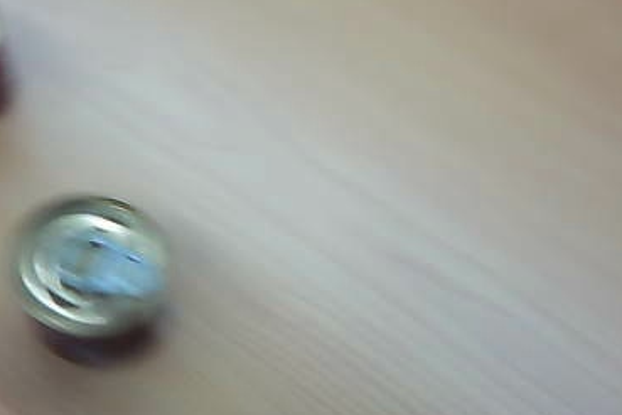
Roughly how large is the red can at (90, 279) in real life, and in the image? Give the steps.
Real size ~ 6.3 cm
Endpoints: (90, 196), (90, 361)
Size in the image = 361 - 196 = 165 px
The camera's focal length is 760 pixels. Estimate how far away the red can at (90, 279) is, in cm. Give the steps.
Distance from the camera = focal length * real size / size in the image = 760 * 6.3 / 165 = 29.0 cm
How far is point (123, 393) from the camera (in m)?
0.284
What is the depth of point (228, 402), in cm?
28.6
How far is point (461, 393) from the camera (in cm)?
29.8
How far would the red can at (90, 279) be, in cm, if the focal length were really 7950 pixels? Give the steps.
Distance from the camera = focal length * real size / size in the image = 7950 * 6.3 / 165 = 303.5 cm
